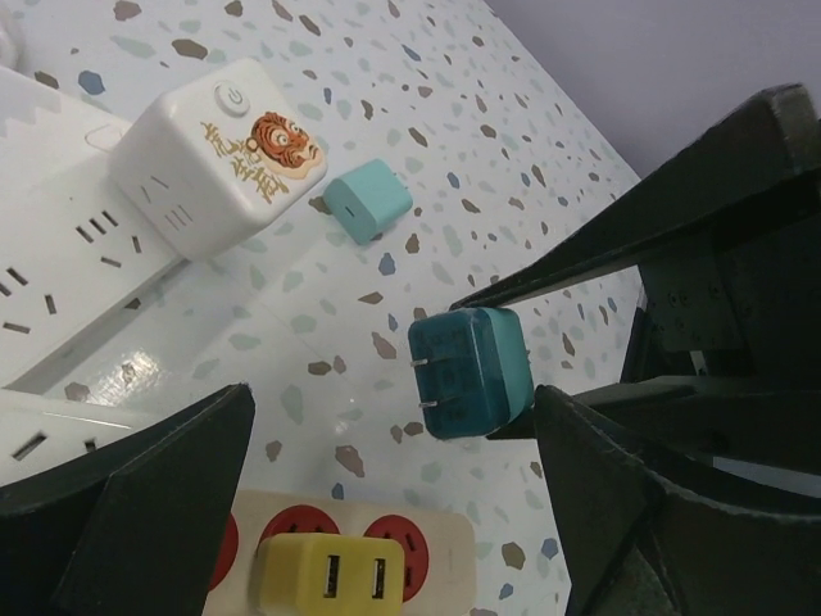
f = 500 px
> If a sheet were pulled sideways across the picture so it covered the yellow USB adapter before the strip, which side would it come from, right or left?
left
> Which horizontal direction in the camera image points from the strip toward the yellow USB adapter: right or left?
left
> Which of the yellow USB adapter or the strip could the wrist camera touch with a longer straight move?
the strip
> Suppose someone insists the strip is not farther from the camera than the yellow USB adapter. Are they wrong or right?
wrong
